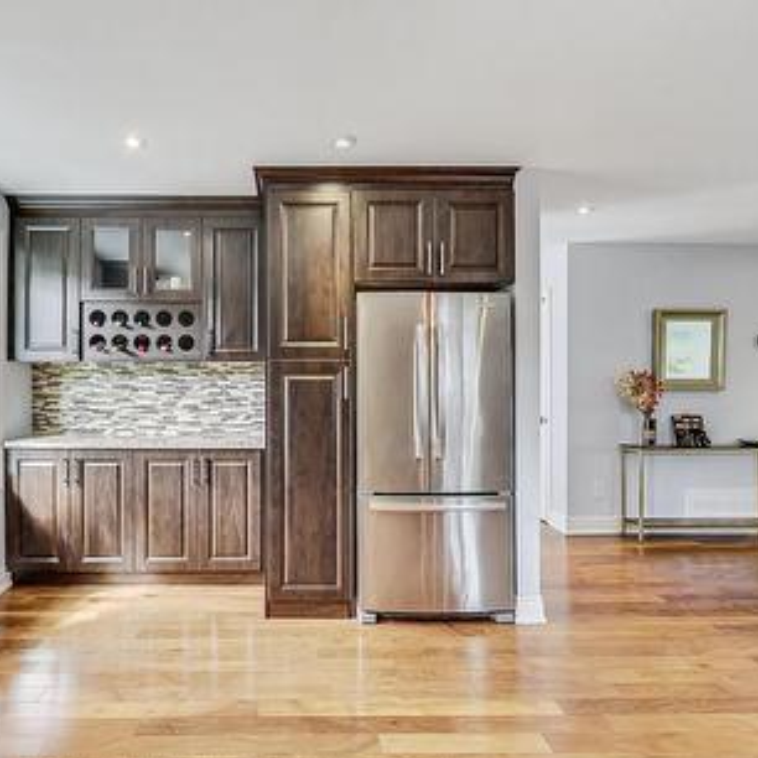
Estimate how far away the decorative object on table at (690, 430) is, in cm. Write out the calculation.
Opposite edges: (671, 430), (706, 430)
True size ~ 28.7 cm
Size in pixels = 706 - 671 = 35 px
Focal length ~ 700 px
Depth = focal length * true size / size in pixels = 700 * 28.7 / 35 = 574.0 cm
